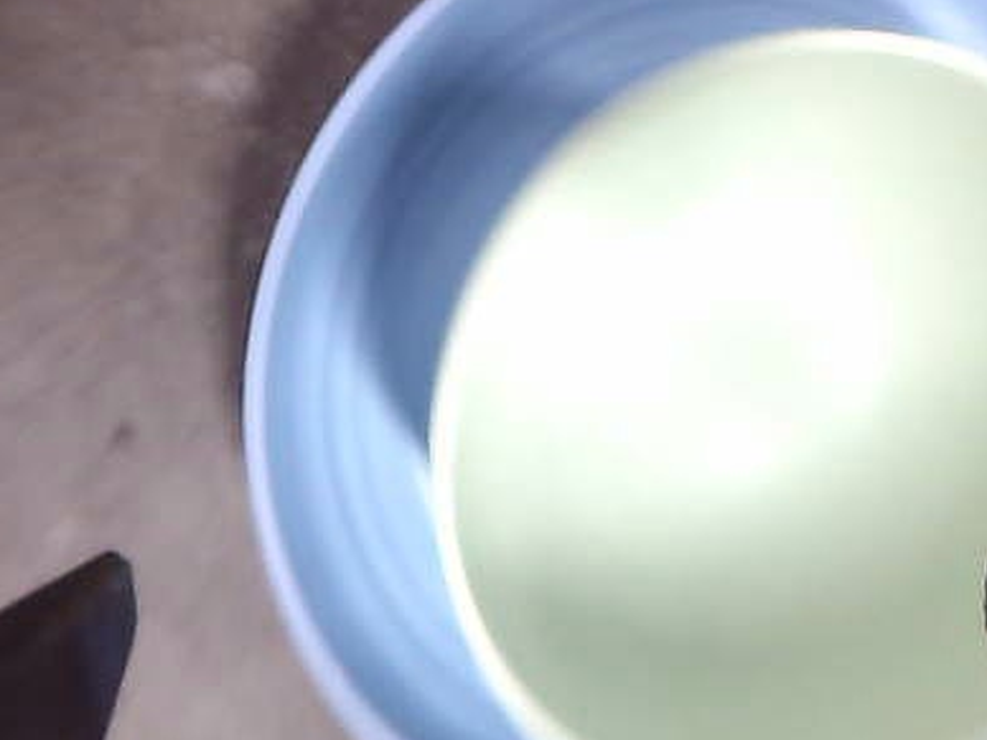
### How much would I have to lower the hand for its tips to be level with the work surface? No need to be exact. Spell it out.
One hundred eighteen millimetres.

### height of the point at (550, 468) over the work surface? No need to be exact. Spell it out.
Twenty millimetres.

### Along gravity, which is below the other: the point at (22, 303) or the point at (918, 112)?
The point at (22, 303).

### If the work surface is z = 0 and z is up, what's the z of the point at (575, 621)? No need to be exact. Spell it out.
Thirty-seven millimetres.

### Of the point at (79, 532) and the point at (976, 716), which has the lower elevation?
The point at (79, 532).

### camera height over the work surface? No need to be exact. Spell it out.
Two hundred thirty-four millimetres.

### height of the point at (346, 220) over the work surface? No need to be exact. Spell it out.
Eighteen millimetres.

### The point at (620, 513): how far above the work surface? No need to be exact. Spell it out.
Nineteen millimetres.

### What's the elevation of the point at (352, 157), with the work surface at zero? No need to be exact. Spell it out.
Twenty-four millimetres.

